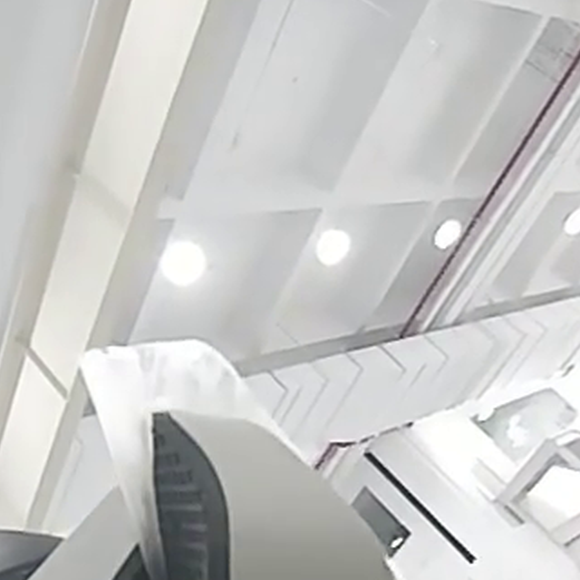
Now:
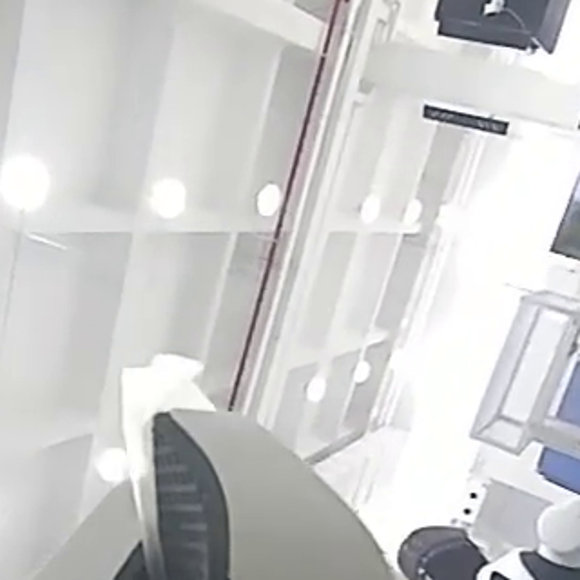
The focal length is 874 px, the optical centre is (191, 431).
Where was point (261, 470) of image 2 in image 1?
moved
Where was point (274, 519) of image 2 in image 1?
moved
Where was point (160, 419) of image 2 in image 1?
moved
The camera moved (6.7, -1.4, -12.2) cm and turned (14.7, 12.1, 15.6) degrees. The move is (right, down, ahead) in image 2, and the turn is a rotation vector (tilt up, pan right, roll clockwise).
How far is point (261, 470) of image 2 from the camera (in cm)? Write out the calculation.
Same point in image 1: it moved, so can't triangulate
Depth ≈ 10.7 cm
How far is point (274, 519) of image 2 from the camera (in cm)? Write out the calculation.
Same point in image 1: it moved, so can't triangulate
Depth ≈ 10.1 cm
